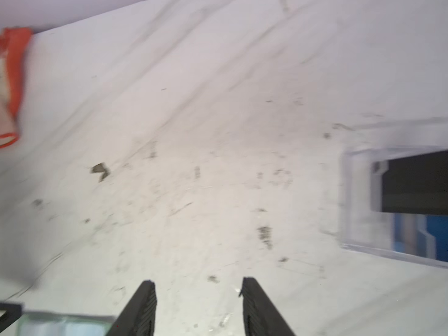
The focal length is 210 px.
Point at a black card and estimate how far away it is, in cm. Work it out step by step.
Position in the image: (433, 181)
Edge pixels: (433, 152), (433, 215)
Size in pixels = 215 - 152 = 63 px
Physical size: about 5.5 cm
Distance = focal length * physical size / size in pixels = 210 * 5.5 / 63 = 18.3 cm
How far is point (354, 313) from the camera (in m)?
0.227
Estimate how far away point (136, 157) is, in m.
0.310
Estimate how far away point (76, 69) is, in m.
0.361
